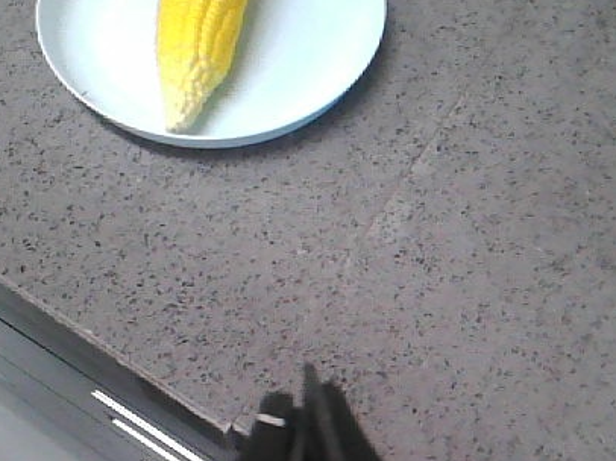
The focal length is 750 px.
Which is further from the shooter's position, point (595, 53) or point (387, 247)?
point (595, 53)

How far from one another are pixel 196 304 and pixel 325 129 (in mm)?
115

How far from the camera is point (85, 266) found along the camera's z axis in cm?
34.2

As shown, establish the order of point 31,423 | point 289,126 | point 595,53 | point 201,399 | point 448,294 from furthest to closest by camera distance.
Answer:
point 31,423 > point 595,53 > point 289,126 > point 448,294 > point 201,399

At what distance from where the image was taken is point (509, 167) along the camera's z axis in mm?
377

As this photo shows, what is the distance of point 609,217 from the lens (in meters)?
0.365

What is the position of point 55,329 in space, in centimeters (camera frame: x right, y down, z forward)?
(-12.1, 4.8, 35.5)

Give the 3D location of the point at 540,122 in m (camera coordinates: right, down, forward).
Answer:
(0.121, -0.056, 0.392)

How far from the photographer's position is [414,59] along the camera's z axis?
16.17 inches

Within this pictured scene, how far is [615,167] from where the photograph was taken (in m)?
0.379

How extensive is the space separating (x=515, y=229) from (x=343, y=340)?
101 mm

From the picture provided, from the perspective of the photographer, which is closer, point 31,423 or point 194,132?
point 194,132

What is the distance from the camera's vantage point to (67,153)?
0.373 meters

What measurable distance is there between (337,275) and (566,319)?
0.104m

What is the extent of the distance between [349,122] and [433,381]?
0.142 metres

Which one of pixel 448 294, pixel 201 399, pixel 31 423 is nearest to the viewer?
pixel 201 399

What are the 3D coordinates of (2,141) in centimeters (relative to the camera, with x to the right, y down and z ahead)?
(-15.4, -4.5, 37.5)

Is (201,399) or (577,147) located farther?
(577,147)

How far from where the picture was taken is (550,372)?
0.325 m

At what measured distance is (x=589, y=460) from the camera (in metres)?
0.307

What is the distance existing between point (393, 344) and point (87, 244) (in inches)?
5.86

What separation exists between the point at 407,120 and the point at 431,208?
0.054 metres

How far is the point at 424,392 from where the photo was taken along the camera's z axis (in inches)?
12.54
